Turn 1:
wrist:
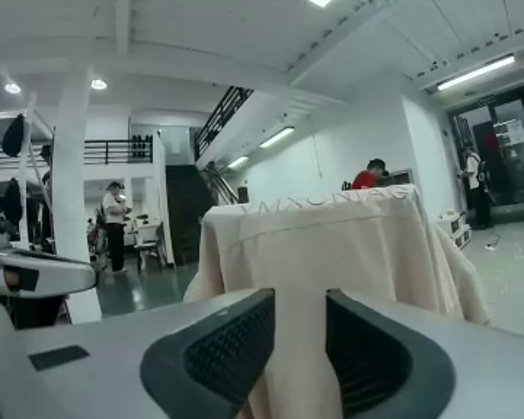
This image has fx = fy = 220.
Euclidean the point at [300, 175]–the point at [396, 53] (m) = 2.98
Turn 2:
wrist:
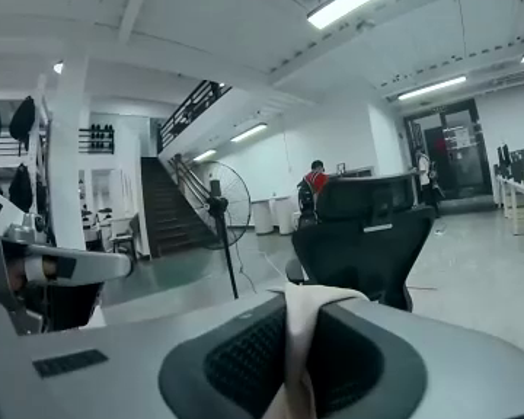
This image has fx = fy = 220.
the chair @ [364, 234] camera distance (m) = 0.69
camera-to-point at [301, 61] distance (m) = 2.47
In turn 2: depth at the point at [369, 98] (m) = 3.18
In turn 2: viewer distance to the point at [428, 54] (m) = 2.27
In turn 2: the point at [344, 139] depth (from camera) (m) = 3.51
